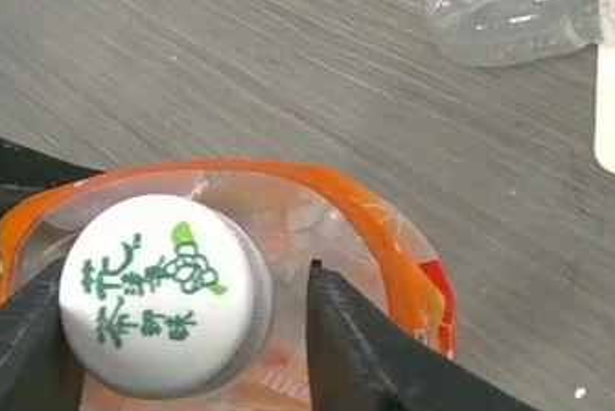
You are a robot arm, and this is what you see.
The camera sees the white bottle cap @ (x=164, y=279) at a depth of 11 cm.
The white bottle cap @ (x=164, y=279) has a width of 3 cm.
